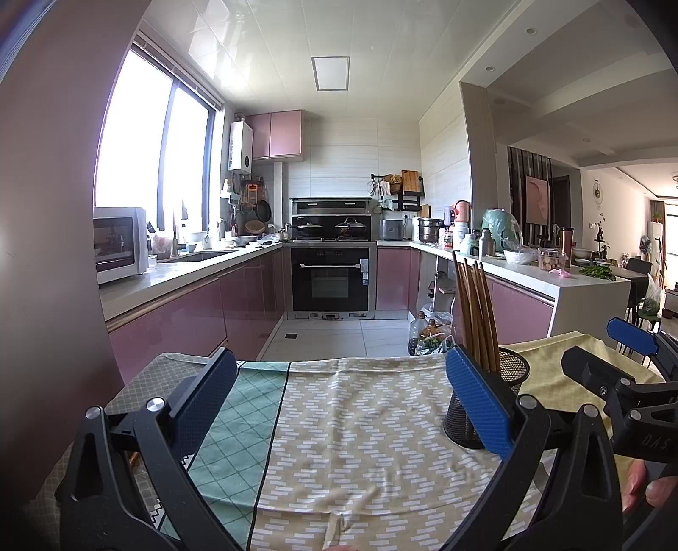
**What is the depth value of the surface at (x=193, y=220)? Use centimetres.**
Relative to the camera, the surface at (x=193, y=220) sits at a depth of 204.0 centimetres.

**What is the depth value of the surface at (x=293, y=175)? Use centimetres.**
Relative to the camera, the surface at (x=293, y=175) sits at a depth of 289.8 centimetres.

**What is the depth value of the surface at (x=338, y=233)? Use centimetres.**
Relative to the camera, the surface at (x=338, y=233) sits at a depth of 264.9 centimetres.

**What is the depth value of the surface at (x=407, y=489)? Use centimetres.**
Relative to the camera, the surface at (x=407, y=489) sits at a depth of 18.1 centimetres.

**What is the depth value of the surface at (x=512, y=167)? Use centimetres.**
Relative to the camera, the surface at (x=512, y=167) sits at a depth of 291.5 centimetres.

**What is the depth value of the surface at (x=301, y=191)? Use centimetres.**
Relative to the camera, the surface at (x=301, y=191) sits at a depth of 293.3 centimetres.

